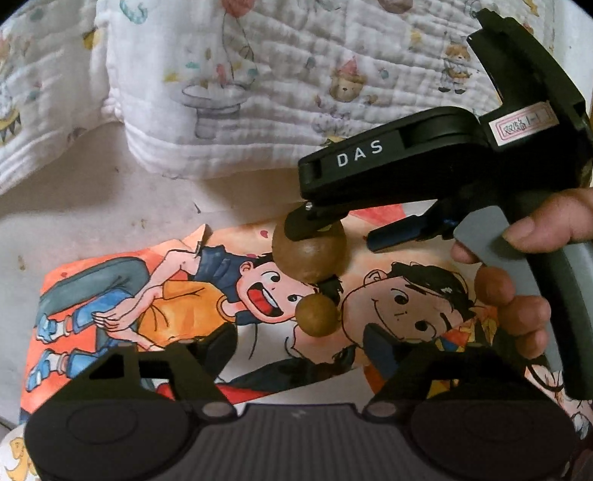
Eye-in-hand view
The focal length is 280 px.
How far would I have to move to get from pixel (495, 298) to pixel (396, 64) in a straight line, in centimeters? 18.2 centimeters
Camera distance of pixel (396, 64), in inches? 7.1 inches
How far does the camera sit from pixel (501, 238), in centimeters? 10.6 centimeters
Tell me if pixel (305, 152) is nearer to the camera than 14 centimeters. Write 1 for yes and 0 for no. 0
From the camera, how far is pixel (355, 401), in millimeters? 135 millimeters
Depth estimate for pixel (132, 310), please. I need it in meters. 0.177 meters
